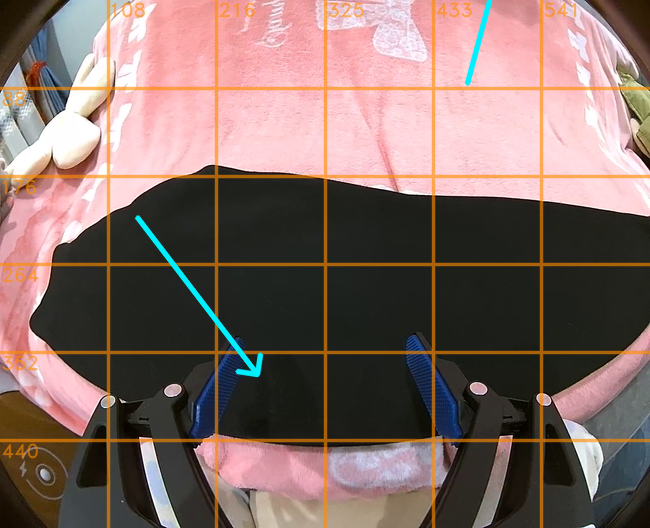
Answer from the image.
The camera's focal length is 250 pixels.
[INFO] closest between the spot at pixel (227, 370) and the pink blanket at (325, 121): The spot at pixel (227, 370).
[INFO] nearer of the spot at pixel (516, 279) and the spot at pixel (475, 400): The spot at pixel (475, 400).
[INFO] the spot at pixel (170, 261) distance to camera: 0.178 meters.
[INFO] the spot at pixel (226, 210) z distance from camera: 0.194 meters.
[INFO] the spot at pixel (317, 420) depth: 0.129 meters.
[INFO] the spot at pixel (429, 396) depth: 0.085 meters.
